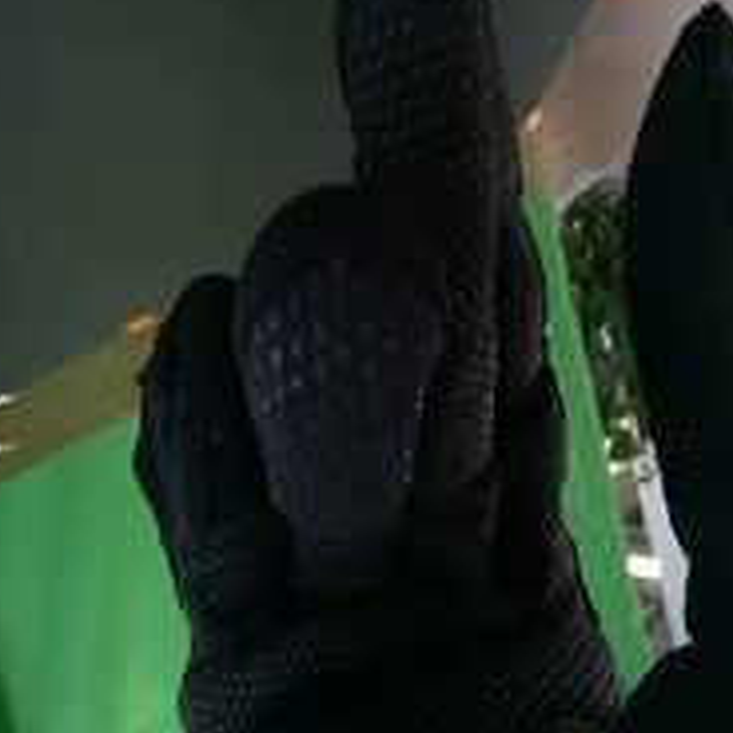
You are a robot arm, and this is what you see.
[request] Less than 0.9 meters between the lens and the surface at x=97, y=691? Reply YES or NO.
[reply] NO.
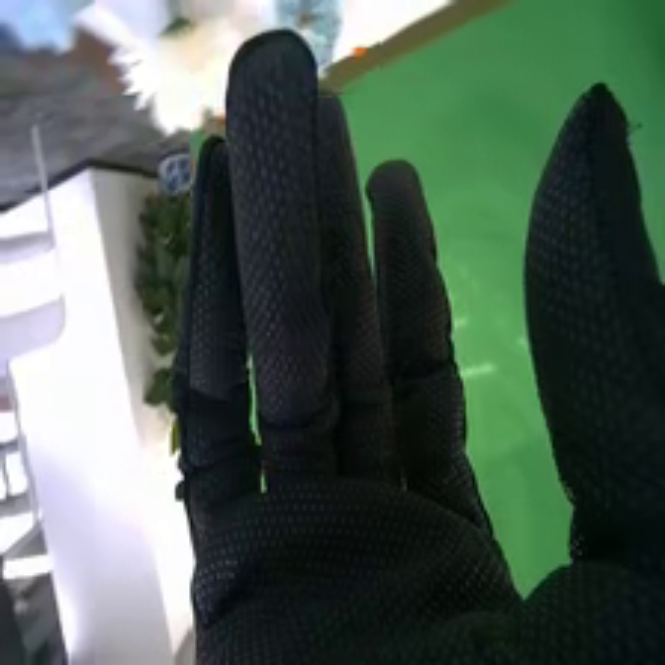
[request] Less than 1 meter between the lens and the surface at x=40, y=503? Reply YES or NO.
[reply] NO.
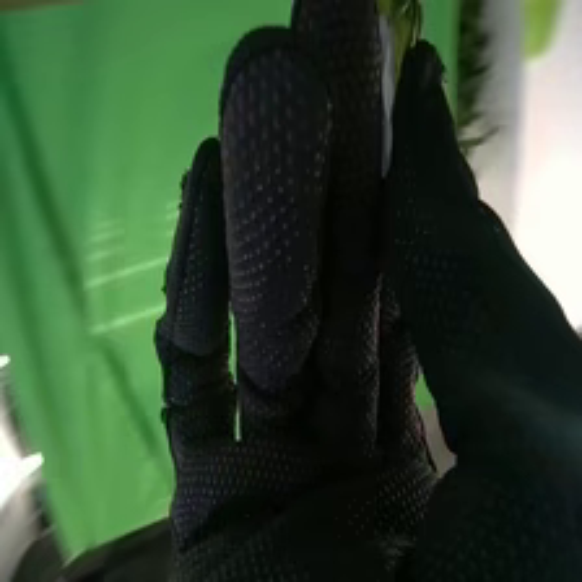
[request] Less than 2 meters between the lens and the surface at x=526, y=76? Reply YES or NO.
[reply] NO.
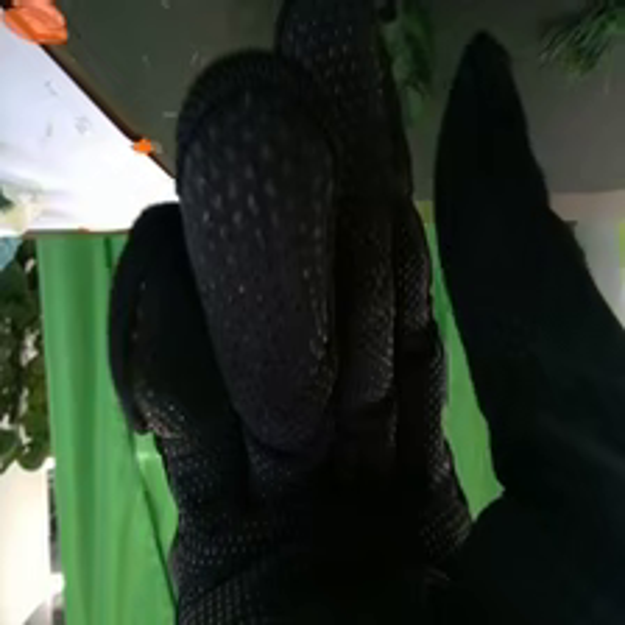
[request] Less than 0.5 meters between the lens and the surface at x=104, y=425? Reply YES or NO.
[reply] NO.
